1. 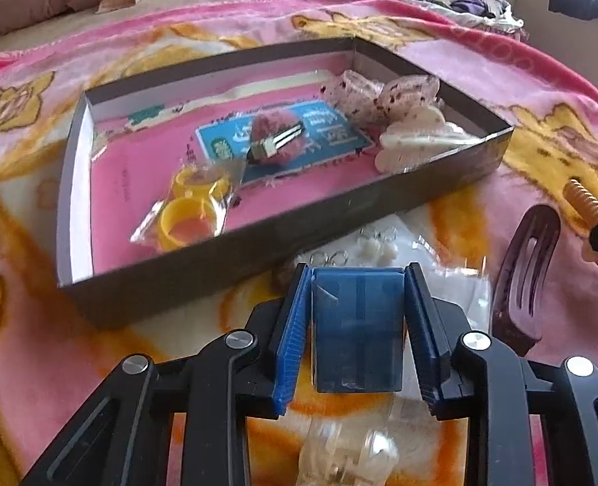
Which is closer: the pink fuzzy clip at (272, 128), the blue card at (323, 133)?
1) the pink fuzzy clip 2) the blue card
1) the pink fuzzy clip

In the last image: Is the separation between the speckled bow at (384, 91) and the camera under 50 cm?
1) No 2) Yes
2) Yes

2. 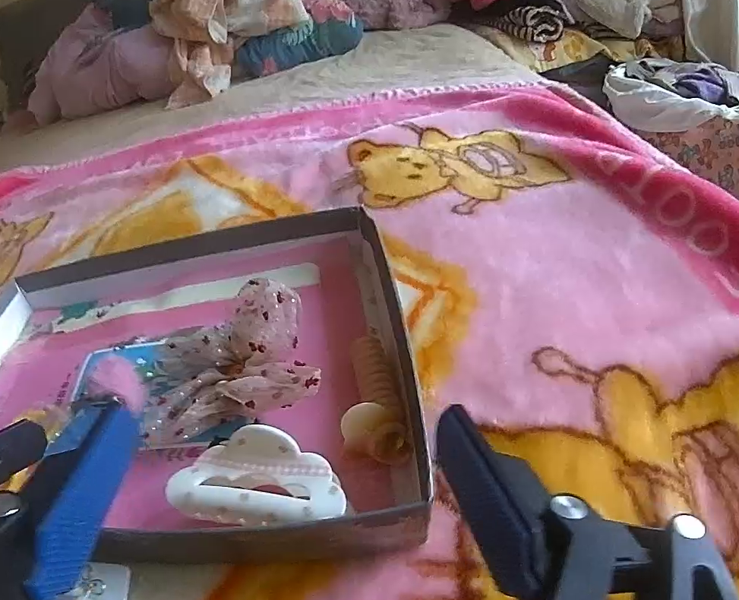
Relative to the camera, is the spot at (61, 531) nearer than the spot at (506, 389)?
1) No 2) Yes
2) Yes

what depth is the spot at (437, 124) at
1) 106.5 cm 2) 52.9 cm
2) 52.9 cm

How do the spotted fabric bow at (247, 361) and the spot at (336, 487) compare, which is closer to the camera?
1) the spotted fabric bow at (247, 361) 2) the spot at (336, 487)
2) the spot at (336, 487)

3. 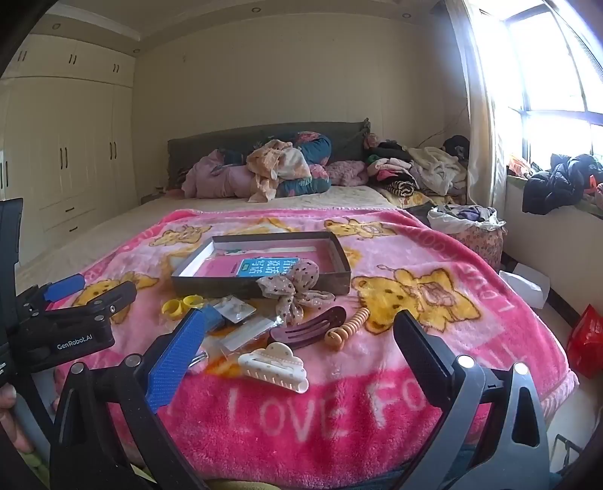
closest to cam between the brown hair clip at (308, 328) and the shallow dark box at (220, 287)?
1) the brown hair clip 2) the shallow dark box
1) the brown hair clip

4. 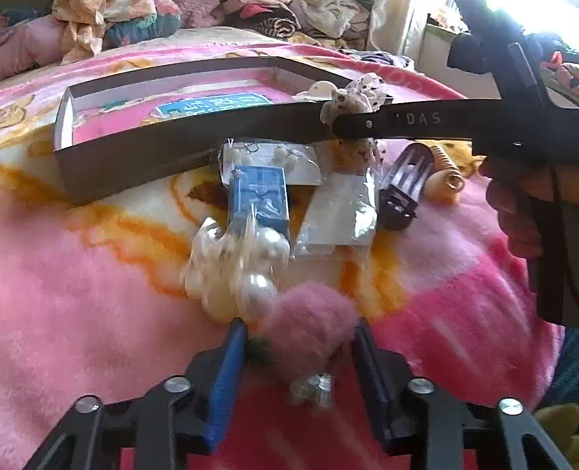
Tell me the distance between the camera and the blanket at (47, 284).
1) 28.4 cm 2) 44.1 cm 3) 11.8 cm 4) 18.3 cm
3) 11.8 cm

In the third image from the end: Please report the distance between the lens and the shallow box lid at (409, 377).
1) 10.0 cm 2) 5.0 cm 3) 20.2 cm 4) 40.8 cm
3) 20.2 cm

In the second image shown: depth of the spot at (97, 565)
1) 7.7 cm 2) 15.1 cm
2) 15.1 cm

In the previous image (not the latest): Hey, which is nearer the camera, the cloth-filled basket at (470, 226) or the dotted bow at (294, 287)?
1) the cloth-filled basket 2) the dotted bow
2) the dotted bow

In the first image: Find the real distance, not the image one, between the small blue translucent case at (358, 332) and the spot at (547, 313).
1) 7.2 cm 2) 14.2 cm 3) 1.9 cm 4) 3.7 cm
2) 14.2 cm

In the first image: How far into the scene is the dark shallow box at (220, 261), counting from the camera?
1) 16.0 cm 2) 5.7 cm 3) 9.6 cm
1) 16.0 cm

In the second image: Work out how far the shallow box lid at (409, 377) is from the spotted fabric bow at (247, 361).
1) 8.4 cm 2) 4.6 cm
1) 8.4 cm

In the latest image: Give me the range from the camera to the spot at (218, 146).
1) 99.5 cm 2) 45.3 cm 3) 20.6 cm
3) 20.6 cm

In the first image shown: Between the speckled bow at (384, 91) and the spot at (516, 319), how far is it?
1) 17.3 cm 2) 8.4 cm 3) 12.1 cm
1) 17.3 cm

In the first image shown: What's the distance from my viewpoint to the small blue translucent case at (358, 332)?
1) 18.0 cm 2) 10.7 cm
2) 10.7 cm

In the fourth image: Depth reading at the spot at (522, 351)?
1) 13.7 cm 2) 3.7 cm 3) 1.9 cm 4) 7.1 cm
1) 13.7 cm

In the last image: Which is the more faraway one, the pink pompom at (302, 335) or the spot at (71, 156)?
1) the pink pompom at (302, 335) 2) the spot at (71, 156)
2) the spot at (71, 156)

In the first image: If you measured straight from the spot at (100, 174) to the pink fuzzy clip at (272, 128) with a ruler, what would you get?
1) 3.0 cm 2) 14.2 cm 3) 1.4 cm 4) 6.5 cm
2) 14.2 cm

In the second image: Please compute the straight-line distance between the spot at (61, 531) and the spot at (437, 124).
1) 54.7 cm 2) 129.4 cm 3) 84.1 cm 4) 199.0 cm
1) 54.7 cm

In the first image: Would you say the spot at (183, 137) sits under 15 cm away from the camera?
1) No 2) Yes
1) No

